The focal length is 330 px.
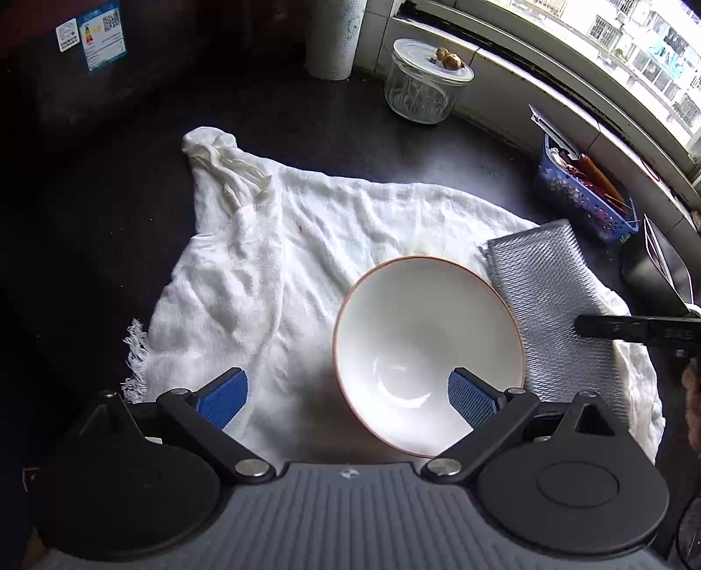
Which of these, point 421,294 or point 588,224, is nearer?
point 421,294

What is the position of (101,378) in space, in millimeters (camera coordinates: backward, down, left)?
(-182, 62, 178)

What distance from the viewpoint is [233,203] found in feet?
0.838

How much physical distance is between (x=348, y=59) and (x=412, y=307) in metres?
0.383

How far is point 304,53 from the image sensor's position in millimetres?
388

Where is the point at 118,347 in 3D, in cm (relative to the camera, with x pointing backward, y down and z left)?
(-19.4, 4.1, 16.8)

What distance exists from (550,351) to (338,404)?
17.9cm

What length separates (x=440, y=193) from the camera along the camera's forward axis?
307mm

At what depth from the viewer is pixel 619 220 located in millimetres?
295

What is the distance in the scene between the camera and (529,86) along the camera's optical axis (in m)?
0.325

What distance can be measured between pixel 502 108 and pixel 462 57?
92 mm

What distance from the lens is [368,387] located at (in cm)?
18.9

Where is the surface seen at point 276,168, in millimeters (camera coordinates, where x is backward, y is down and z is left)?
(-284, -115, 67)

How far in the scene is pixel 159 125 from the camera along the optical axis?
0.993 ft

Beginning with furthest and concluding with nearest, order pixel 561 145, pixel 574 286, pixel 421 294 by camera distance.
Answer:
pixel 561 145, pixel 574 286, pixel 421 294

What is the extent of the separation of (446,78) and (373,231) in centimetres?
21.2

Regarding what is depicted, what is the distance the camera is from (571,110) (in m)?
0.315

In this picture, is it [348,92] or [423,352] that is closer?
[423,352]

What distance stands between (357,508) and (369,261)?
8.79 inches

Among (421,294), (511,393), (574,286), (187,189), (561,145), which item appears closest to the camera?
(511,393)

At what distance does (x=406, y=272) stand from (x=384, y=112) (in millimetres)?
284

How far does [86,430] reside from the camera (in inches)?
2.43

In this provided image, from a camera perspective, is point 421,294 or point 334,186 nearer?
point 421,294
